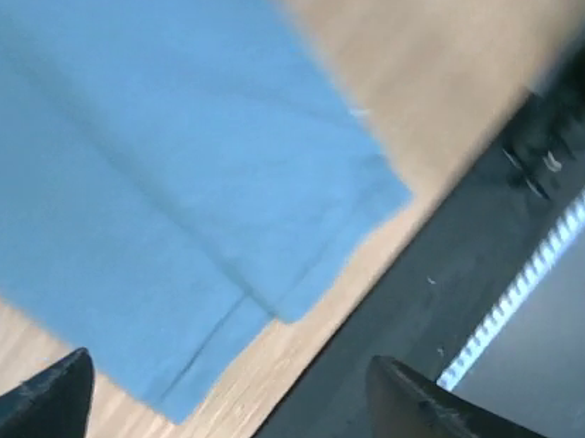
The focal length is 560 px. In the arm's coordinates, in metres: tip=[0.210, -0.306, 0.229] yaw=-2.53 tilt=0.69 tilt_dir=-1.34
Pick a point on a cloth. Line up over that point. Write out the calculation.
Cloth: pixel (108, 127)
Going straight down, the gripper lands at: (135, 243)
Offset right in the picture ≈ -0.013 m
Offset up in the picture ≈ 0.069 m
Picture right, in the arm's axes = (cos(yaw), sin(yaw)) = (cos(-2.53), sin(-2.53)) = (-0.819, -0.574)
Picture up, in the arm's axes = (-sin(yaw), cos(yaw)) = (0.574, -0.819)
Move = offset right × picture right + offset up × picture up = -0.013 × (-0.819, -0.574) + 0.069 × (0.574, -0.819) = (0.050, -0.049) m
New position = tip + move = (0.210, -0.306) + (0.050, -0.049) = (0.260, -0.355) m
Distance to move = √(0.050² + (-0.049)²) = 0.070 m
Lined up to begin with (within 0.02 m)? 0.070 ≥ 0.02, so no
